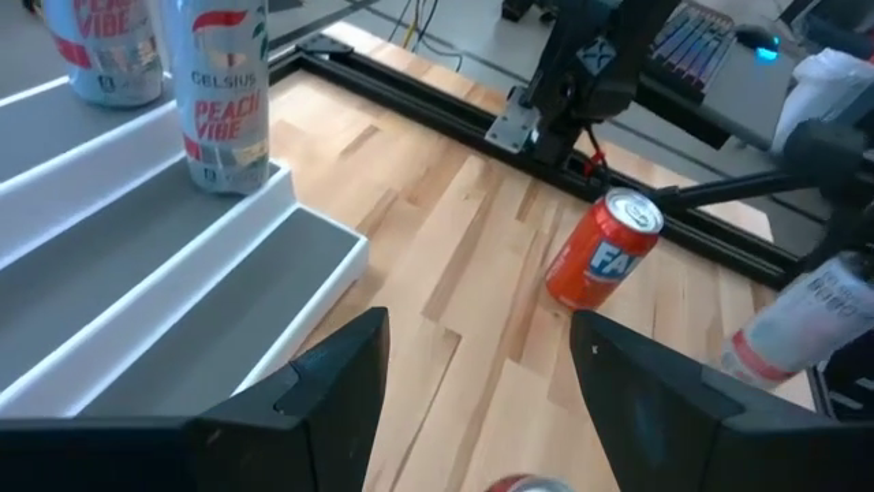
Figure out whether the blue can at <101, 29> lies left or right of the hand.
Left.
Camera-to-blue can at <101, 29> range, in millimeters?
272mm.
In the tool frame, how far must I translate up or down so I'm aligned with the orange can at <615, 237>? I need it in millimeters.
62mm down.
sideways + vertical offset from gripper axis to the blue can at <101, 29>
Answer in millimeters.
222mm left / 92mm up.
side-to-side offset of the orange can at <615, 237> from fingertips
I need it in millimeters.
137mm right.
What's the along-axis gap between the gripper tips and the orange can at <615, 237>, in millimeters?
261mm.
